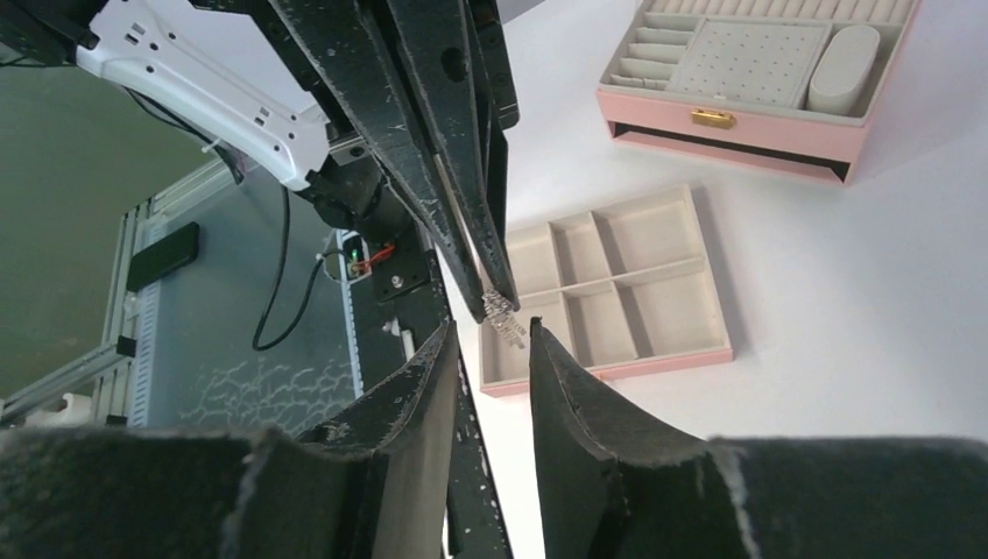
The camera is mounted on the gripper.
As viewed by the camera, the beige six-compartment tray at (x=612, y=262) sits, relative to the gripper fingers, on the right.
From the pink box at (x=780, y=136), the jaws are off to the left as seen in the photo.
Looking at the image, the pink box at (x=780, y=136) is positioned relative to the beige six-compartment tray at (x=612, y=262) in this vertical direction: up.
